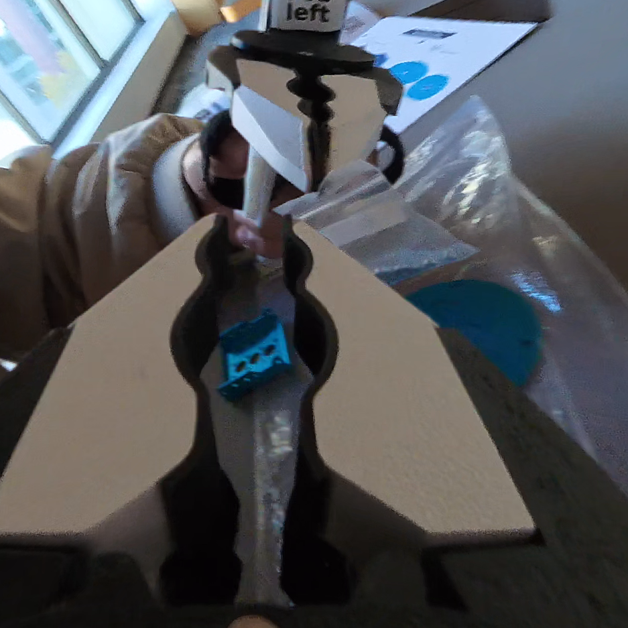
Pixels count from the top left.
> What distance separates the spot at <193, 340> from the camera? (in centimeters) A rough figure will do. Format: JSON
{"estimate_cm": 10}
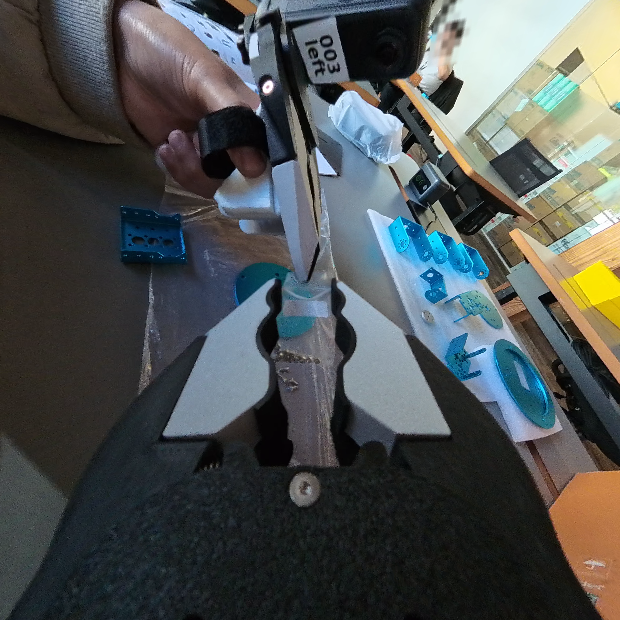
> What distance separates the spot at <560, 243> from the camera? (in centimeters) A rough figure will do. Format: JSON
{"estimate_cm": 332}
